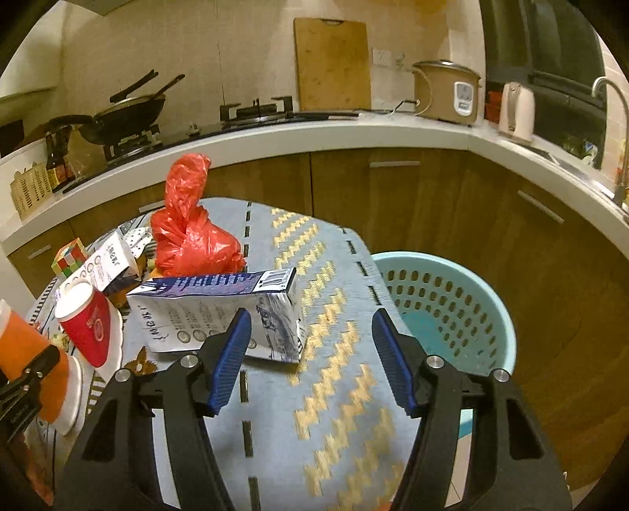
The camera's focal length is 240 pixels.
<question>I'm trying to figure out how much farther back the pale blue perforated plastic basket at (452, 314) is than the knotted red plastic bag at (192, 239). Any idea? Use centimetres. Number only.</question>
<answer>14.6</answer>
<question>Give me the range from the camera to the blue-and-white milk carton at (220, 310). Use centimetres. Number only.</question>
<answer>14.4</answer>
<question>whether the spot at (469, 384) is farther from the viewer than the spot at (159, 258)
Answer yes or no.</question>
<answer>no</answer>
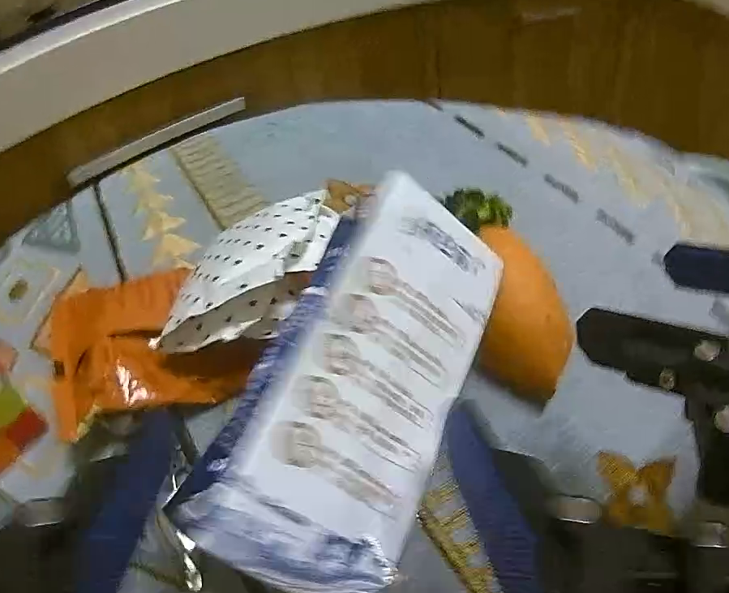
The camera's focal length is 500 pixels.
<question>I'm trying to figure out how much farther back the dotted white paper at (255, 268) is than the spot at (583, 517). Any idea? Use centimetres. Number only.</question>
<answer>10.9</answer>
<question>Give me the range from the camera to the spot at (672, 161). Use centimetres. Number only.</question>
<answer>31.4</answer>
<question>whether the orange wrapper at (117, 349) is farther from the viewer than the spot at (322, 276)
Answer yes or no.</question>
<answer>yes</answer>
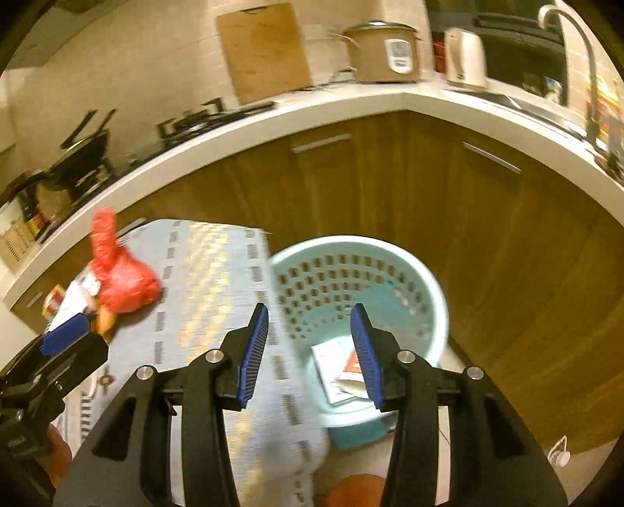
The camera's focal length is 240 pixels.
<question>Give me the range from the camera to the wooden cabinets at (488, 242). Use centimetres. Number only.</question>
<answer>45.0</answer>
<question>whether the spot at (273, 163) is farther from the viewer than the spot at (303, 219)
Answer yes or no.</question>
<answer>no</answer>
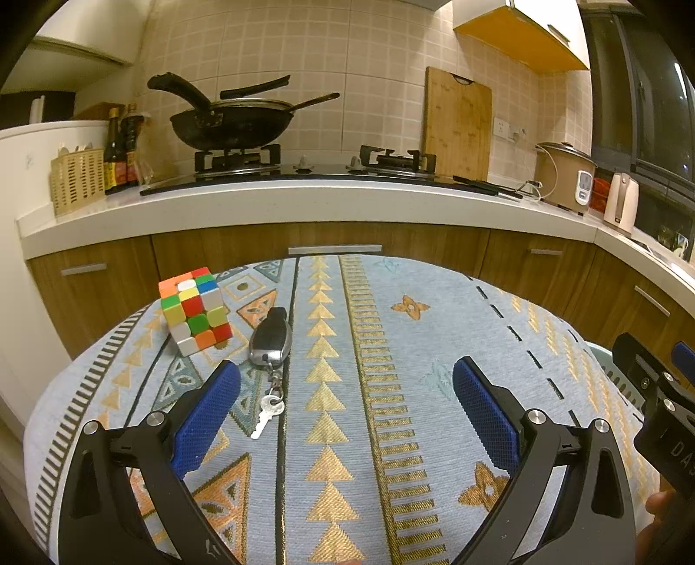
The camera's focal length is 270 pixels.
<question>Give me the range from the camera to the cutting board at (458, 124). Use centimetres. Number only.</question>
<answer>83.2</answer>
